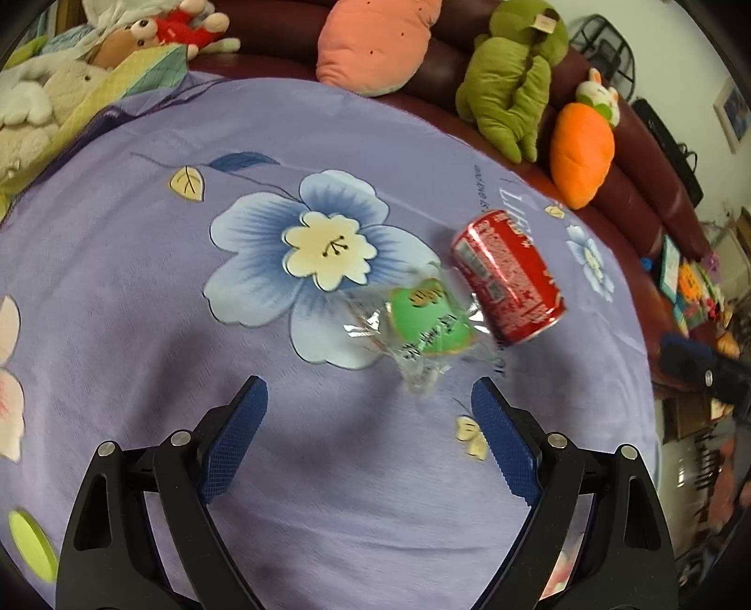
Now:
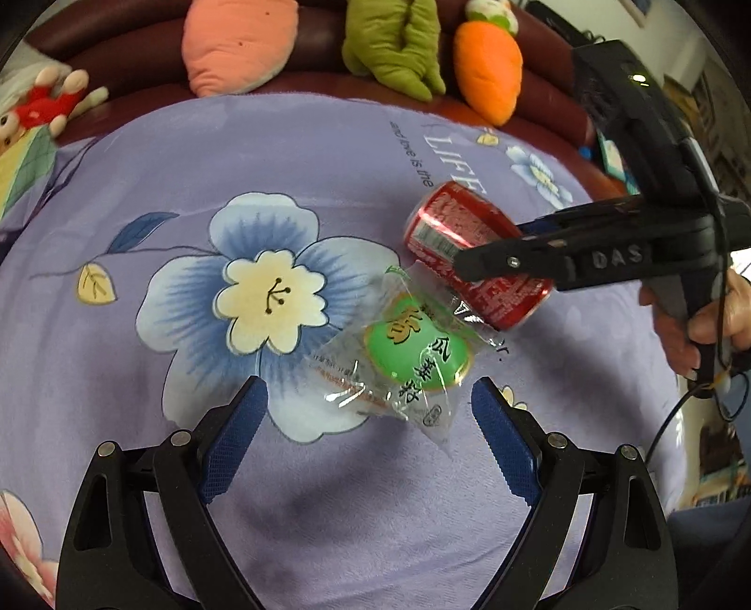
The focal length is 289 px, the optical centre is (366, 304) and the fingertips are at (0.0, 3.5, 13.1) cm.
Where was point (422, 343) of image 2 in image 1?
[434, 314]
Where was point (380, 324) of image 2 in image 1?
[407, 289]
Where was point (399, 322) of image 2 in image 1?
[422, 291]
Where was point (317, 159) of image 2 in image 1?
[404, 169]
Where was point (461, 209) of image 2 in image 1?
[495, 238]
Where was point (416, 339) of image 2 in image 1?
[431, 309]
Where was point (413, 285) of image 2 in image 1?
[443, 281]
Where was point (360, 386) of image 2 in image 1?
[373, 329]
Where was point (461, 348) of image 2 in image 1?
[464, 331]
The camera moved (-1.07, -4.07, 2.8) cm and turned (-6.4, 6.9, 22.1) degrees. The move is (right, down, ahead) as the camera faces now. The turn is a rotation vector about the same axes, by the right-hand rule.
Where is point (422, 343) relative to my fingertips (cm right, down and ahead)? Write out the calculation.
Same point in image 1: (434, 314)
Lens distortion: small
With the camera's turn undone = (434, 314) rotated by (6.4, -6.9, -22.1) degrees = (392, 263)
Shift in y = 263 - 343 = -80 px
Pixels from centre = 263 - 304 = -41 px
Depth = (focal length * move down - pixels from centre * move ahead) / shift = (289 * (-4.07) - (-41) * 2.8) / (-80) = (-1176.23 - (-114.8)) / (-80) = -1061.43 / (-80) = 13.3 cm
Right of the camera = (x - centre x) * depth / focal length = (422 - 366) * 13.3 / 289 = 2.6 cm
Down from the camera = (y - centre y) * depth / focal length = (343 - 304) * 13.3 / 289 = 1.8 cm
Offset = (right, down, depth) - fingertips = (2.6, 1.8, 13.3) - (0.0, 3.5, 13.1) = (2.6, -1.7, 0.2) cm
Between the fingers? maybe
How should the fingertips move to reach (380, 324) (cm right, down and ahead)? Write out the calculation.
Same point in image 1: (407, 289)
Lens distortion: small
With the camera's turn undone = (407, 289) rotated by (6.4, -6.9, -22.1) degrees = (358, 249)
Shift in y = 249 - 324 = -75 px
Pixels from centre = 249 - 304 = -55 px
Depth = (focal length * move down - pixels from centre * move ahead) / shift = (289 * (-4.07) - (-55) * 2.8) / (-75) = (-1176.23 - (-154)) / (-75) = -1022.23 / (-75) = 13.6 cm
Right of the camera = (x - centre x) * depth / focal length = (380 - 366) * 13.6 / 289 = 0.7 cm
Down from the camera = (y - centre y) * depth / focal length = (324 - 304) * 13.6 / 289 = 0.9 cm
Offset = (right, down, depth) - fingertips = (0.7, 0.9, 13.6) - (0.0, 3.5, 13.1) = (0.7, -2.6, 0.5) cm
Between the fingers? no
